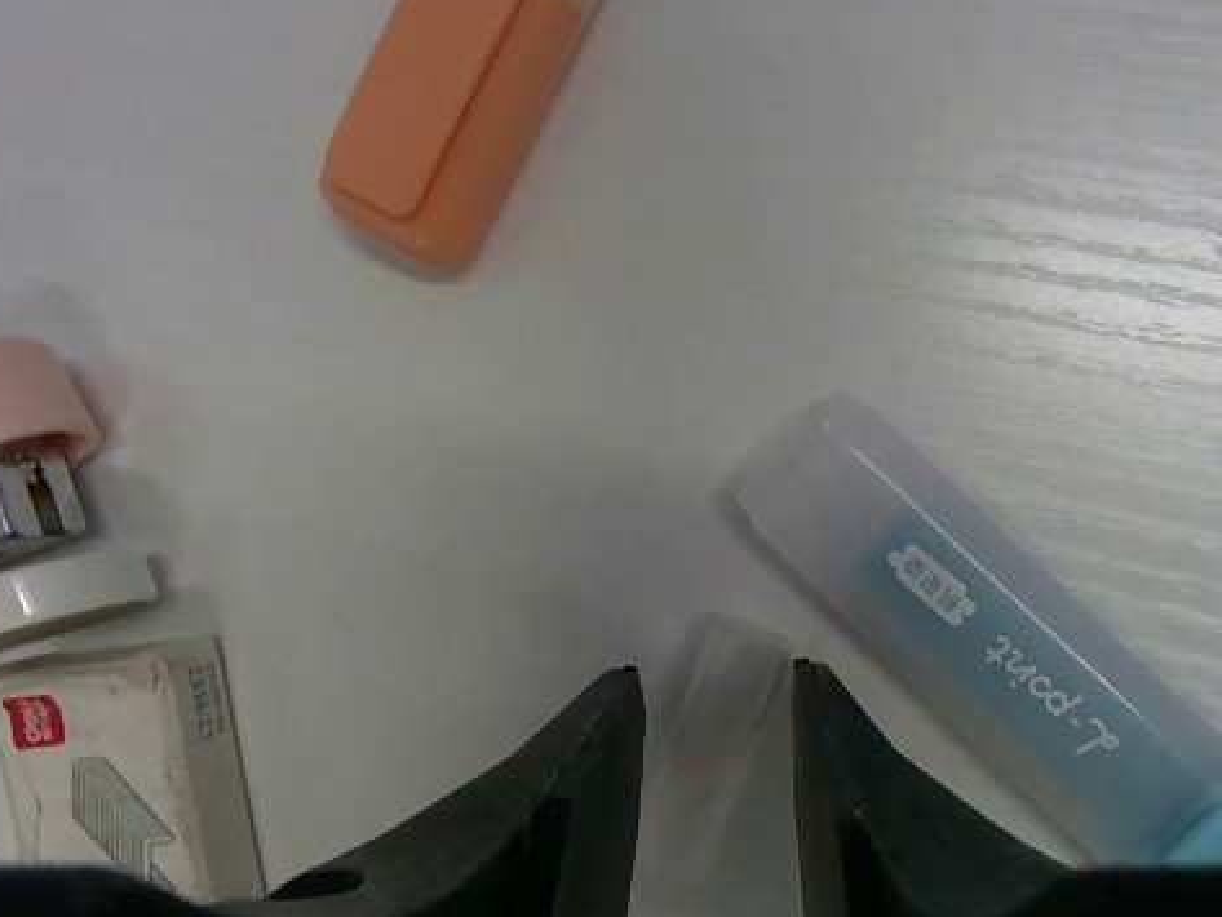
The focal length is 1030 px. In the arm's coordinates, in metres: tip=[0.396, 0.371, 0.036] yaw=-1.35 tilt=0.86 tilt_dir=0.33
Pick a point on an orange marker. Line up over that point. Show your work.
Orange marker: at (466, 73)
Spot straight below the gripper: (718, 688)
Gap right in the image: about -0.028 m
Gap up in the image: about 0.082 m
Image right, in the arm's axes = (cos(yaw), sin(yaw)) = (cos(-1.35), sin(-1.35)) = (0.219, -0.976)
Image up, in the arm's axes = (-sin(yaw), cos(yaw)) = (0.976, 0.219)
Move = gap right * image right + gap up * image up = -0.028 * (0.219, -0.976) + 0.082 * (0.976, 0.219) = (0.074, 0.045) m
New position = tip + move = (0.396, 0.371) + (0.074, 0.045) = (0.470, 0.416) m
Distance to move = sqrt(0.074^2 + 0.045^2) = 0.087 m
Lined up to begin with (within 0.02 m)? 0.087 >= 0.02, so no
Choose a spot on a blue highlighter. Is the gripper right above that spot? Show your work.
Blue highlighter: at (1032, 641)
Spot straight below the gripper: (718, 688)
Gap right in the image: about 0.043 m
Gap up in the image: about 0.008 m
Image right, in the arm's axes = (cos(yaw), sin(yaw)) = (cos(-1.35), sin(-1.35)) = (0.219, -0.976)
Image up, in the arm's axes = (-sin(yaw), cos(yaw)) = (0.976, 0.219)
Move = gap right * image right + gap up * image up = 0.043 * (0.219, -0.976) + 0.008 * (0.976, 0.219) = (0.017, -0.040) m
New position = tip + move = (0.396, 0.371) + (0.017, -0.040) = (0.413, 0.331) m
Distance to move = sqrt(0.017^2 + (-0.040)^2) = 0.043 m
Lined up (within 0.02 m)? 0.043 >= 0.02, so no
